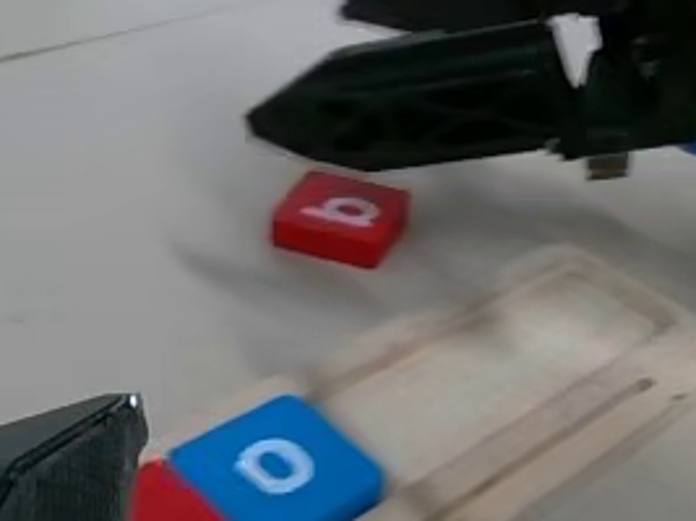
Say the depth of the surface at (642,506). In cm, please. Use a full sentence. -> The surface at (642,506) sits 20.3 centimeters from the camera.
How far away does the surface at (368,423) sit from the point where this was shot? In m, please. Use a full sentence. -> In this image, the depth of the surface at (368,423) is roughly 0.218 meters.
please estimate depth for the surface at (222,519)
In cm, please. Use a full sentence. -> In camera coordinates, the surface at (222,519) has a depth of 18.2 centimeters.
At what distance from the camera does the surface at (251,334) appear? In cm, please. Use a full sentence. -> The surface at (251,334) lies at roughly 24.4 centimeters from the camera.
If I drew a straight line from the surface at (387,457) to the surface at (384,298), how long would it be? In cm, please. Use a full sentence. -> Measured point to point, the surface at (387,457) and the surface at (384,298) are 6.1 centimeters apart.
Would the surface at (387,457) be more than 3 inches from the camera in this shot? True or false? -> true
